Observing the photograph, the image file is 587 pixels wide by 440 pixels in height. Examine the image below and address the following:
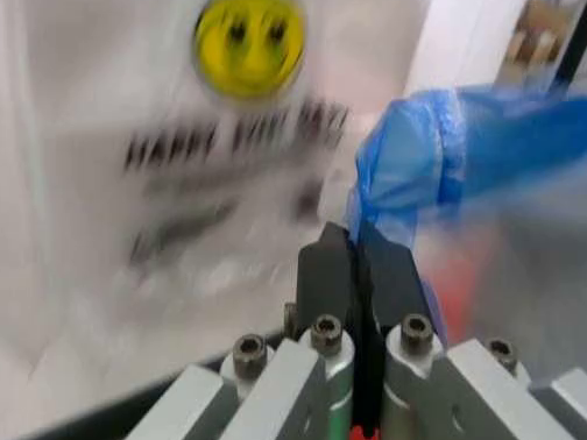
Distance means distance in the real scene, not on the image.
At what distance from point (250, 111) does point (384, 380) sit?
0.262 m

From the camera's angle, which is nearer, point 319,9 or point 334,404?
point 334,404

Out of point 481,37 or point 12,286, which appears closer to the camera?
point 12,286

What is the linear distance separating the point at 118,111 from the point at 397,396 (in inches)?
9.11

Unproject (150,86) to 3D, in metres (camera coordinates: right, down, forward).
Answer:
(-0.096, -0.067, 0.264)

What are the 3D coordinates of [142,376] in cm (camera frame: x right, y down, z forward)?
(-17.5, 13.7, 44.8)

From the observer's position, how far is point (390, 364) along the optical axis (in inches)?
3.47

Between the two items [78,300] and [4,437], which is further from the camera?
[4,437]

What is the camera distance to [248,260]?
40.0 centimetres

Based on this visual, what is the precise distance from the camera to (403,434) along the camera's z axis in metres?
0.091

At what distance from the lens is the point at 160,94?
0.271m

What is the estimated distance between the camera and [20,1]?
0.194 metres

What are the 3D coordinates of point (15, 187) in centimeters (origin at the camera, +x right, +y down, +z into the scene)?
(-15.7, -1.3, 22.4)

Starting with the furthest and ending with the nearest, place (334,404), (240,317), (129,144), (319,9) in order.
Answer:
(240,317), (319,9), (129,144), (334,404)

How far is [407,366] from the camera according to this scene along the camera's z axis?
85 mm

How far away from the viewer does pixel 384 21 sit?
1.086 feet

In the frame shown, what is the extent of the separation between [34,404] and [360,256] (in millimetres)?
402

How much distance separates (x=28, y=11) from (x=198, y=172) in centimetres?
13.9

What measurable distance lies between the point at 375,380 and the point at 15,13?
213 millimetres

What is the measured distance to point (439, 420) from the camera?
0.263 ft

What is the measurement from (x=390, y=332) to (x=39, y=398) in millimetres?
416

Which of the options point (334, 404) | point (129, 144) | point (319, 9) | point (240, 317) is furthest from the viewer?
point (240, 317)

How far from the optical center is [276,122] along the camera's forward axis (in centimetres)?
35.5
